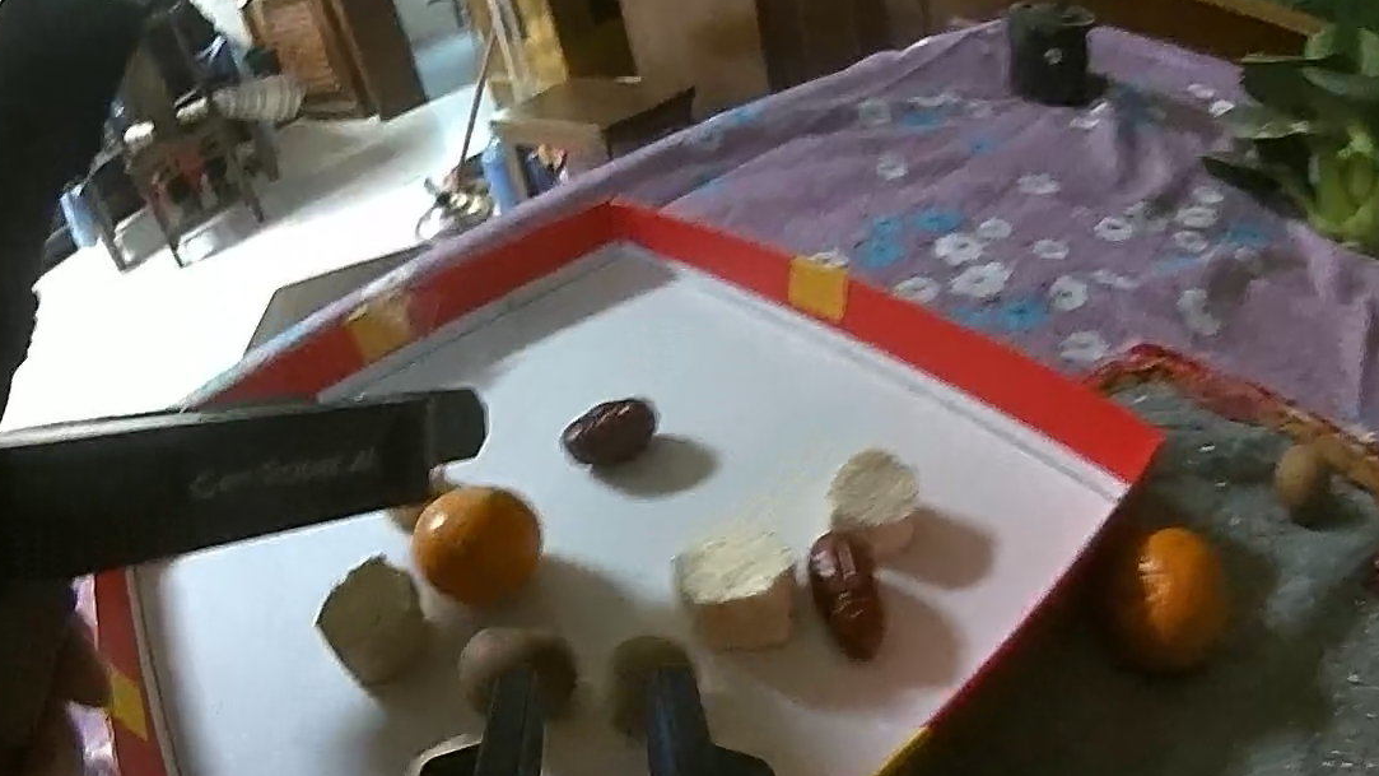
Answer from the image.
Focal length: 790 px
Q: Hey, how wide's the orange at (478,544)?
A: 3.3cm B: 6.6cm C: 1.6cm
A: A: 3.3cm
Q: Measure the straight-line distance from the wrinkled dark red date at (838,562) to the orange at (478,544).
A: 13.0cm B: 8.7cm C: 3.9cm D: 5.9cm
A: B: 8.7cm
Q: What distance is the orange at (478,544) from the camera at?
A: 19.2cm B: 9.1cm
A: A: 19.2cm
